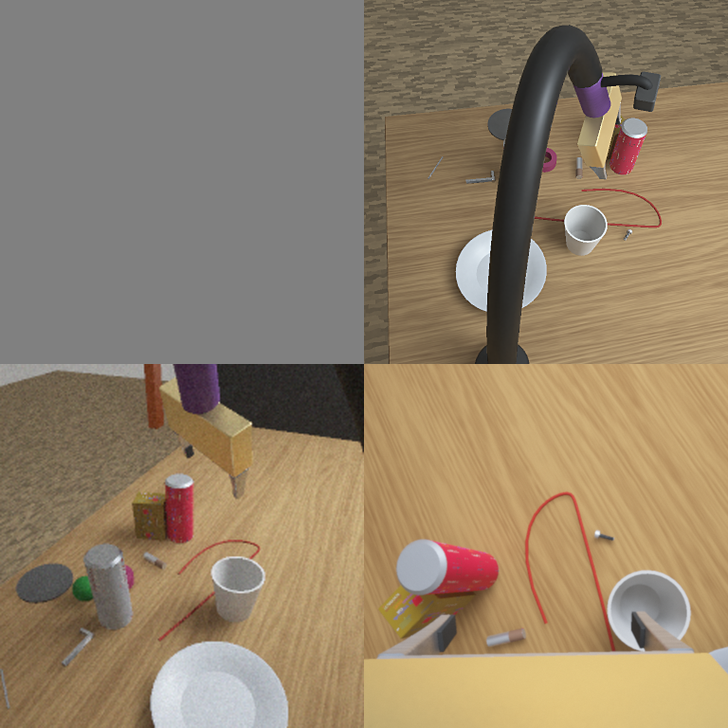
Input: Tell me whether the can at (444, 569) is closer to the camera than the battery at (506, 637).
1) No
2) Yes
Output: 2
Input: the spot at pixel (586, 442) or the spot at pixel (668, 579) nearer to camera
1) the spot at pixel (586, 442)
2) the spot at pixel (668, 579)
Output: 2
Input: Identify whichever of the cup at (650, 600) and the spot at pixel (507, 543) lies farther from the camera.
1) the cup at (650, 600)
2) the spot at pixel (507, 543)
Output: 2
Input: Distance between the battery at (506, 637) and the bolt at (603, 536) please
1) 18.2 centimeters
2) 34.0 centimeters
Output: 1
Input: Camera distance of the box at (420, 609)?
1) 17.8 centimeters
2) 32.0 centimeters
Output: 2
Input: How far is the bolt at (603, 536) from me, looking through this camera?
1) 6.9 centimeters
2) 12.0 centimeters
3) 36.2 centimeters
4) 20.9 centimeters
Output: 3
